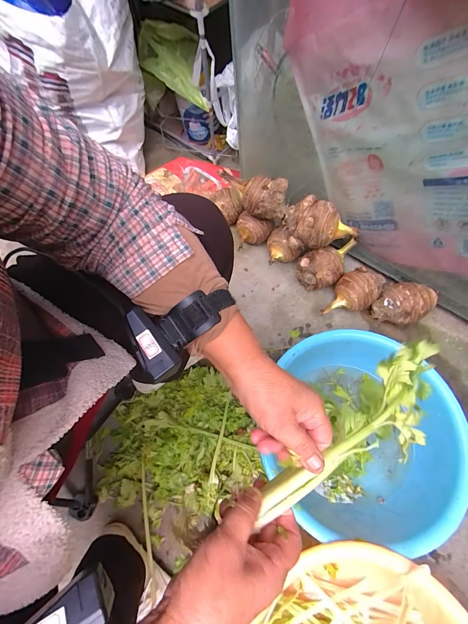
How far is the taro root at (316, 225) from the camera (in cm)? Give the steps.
Endpoints: (311, 194), (352, 238)
True size: about 14.2 cm
Size in pixels = sqrt((352 - 311)^2 + (238 - 194)^2) = 60 px
Focal length: about 280 px
Depth = focal length * true size / size in pixels = 280 * 14.2 / 60 = 66.3 cm
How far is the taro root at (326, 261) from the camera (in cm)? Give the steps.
Endpoints: (297, 263), (355, 244)
True size: about 16.0 cm
Size in pixels = sqrt((355 - 297)^2 + (263 - 244)^2) = 61 px
Depth = focal length * true size / size in pixels = 280 * 16.0 / 61 = 73.4 cm
